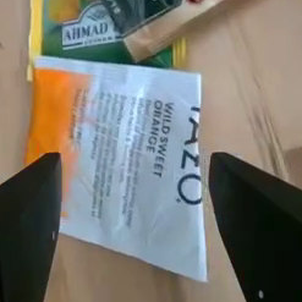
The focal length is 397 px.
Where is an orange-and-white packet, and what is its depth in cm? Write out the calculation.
Position in the image: (122, 170)
Endpoints: (114, 249), (128, 65)
Apparent size = √((128 - 114)² + (249 - 65)²) = 185 px
Real size ≈ 6.7 cm
Distance from the camera = focal length · real size / apparent size = 397 · 6.7 / 185 = 14.4 cm
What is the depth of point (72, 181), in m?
0.152
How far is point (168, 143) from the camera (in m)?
0.139
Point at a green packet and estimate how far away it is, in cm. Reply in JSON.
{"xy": [98, 7], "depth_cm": 15.2}
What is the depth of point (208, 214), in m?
0.132
